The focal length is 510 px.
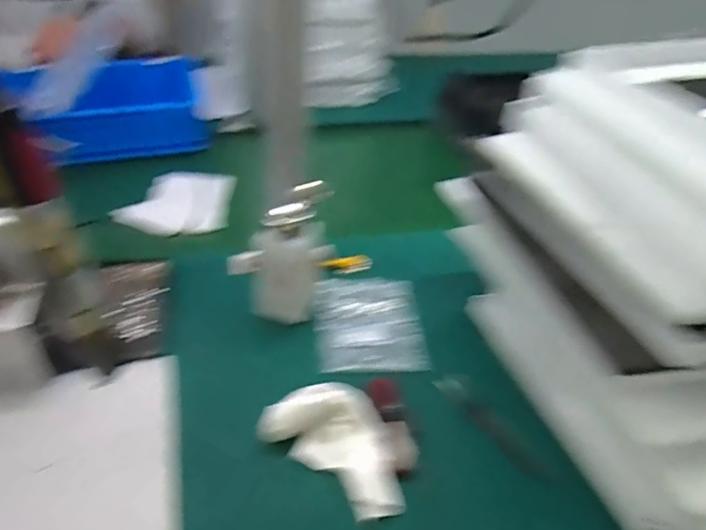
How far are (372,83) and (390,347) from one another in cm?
64.2

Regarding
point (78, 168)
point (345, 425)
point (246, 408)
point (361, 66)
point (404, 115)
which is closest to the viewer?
point (345, 425)

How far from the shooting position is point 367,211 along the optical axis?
0.84 meters

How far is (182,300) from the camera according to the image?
524 millimetres

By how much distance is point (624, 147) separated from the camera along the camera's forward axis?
36.0cm

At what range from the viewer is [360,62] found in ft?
3.10

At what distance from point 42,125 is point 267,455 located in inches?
22.22

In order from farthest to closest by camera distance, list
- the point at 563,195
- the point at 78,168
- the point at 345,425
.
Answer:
the point at 78,168
the point at 345,425
the point at 563,195

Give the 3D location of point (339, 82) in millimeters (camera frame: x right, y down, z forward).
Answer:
(-25, -329, 938)

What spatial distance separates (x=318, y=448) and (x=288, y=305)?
158mm

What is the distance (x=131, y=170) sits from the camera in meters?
0.81

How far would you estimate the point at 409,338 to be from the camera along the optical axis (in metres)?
0.53

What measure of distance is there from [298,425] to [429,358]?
6.15 inches

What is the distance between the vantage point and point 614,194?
352mm

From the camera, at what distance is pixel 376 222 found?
0.84 meters

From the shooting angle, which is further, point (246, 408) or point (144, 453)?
point (246, 408)

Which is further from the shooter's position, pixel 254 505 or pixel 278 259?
pixel 278 259

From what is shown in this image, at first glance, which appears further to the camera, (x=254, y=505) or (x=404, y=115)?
(x=404, y=115)

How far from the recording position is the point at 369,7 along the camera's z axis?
0.88 metres

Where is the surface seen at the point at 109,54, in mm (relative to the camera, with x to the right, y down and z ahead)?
(-382, -330, 784)

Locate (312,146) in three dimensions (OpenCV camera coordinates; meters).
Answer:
(-0.061, -0.175, 0.763)

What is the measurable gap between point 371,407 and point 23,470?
28.7cm

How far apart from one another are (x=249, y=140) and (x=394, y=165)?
0.27 metres
